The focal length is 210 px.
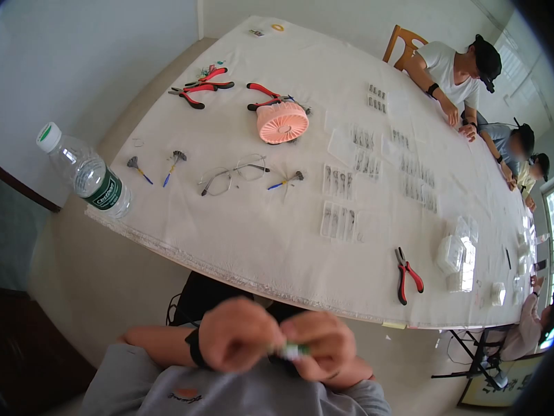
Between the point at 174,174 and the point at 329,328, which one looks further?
the point at 174,174

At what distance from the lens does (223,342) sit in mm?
138

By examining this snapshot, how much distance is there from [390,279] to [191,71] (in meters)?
0.694

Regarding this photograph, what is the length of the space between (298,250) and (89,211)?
16.07 inches

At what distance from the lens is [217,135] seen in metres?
0.397

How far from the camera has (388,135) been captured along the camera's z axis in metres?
0.503

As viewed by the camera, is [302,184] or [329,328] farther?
[302,184]

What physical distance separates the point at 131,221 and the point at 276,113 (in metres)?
0.307

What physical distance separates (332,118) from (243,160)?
0.831 feet

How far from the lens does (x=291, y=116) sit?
31.9 centimetres

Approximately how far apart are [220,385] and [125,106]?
1.854 metres

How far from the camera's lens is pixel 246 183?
37.4cm

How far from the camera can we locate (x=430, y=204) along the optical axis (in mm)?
451

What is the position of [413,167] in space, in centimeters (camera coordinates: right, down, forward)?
(37.5, -10.6, 48.3)

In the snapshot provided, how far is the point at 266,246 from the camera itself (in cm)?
34.8

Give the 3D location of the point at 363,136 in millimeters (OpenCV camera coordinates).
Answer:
(218, -174, 475)

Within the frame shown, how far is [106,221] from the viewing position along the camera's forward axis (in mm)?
296

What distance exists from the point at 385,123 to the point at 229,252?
53.3cm

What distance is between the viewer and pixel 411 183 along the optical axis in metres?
0.459

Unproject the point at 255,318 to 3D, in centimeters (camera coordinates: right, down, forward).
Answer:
(-1.4, 8.1, 14.0)
